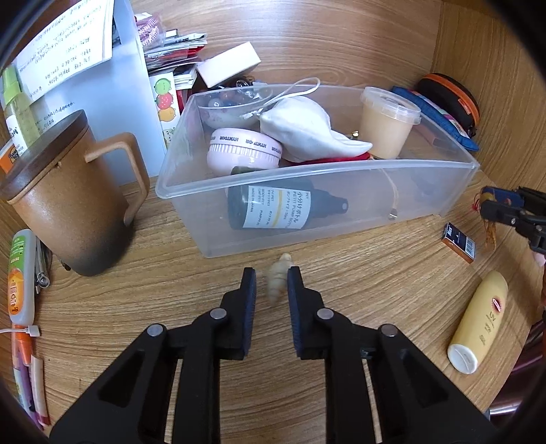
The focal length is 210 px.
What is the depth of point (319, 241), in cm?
16.2
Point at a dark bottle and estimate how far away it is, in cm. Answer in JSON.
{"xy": [273, 208], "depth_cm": 11.9}
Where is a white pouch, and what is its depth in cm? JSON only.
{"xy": [307, 130], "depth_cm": 13.7}
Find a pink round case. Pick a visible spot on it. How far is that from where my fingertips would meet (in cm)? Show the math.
Where the fingertips would meet: pixel (272, 275), depth ≈ 13.1 cm
Pink round case: pixel (244, 152), depth ≈ 14.4 cm
Forward = object depth − fingertip depth = 14.4 − 13.1 = 1.3 cm
Right of the fingertips ≈ -2.0 cm
Down from the fingertips ≈ -8.4 cm
Total distance = √(forward² + right² + down²) = √(1.3² + (-2.0)² + (-8.4)²) = 8.7 cm
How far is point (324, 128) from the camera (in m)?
0.141
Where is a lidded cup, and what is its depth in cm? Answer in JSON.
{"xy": [387, 123], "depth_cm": 16.3}
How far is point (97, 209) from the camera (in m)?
0.108
